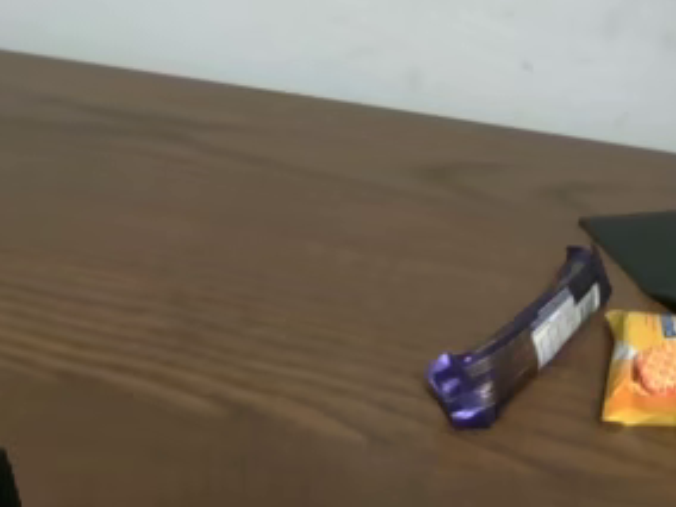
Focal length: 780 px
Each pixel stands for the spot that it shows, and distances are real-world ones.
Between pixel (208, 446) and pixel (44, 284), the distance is 13.9 cm.
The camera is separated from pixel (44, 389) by 33.9 cm.
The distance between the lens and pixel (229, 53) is 64.4 cm.
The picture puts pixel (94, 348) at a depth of 36.2 cm.
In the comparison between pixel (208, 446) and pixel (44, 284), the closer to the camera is pixel (208, 446).
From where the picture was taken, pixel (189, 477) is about 30.6 cm away.
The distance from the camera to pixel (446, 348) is 37.9 cm.
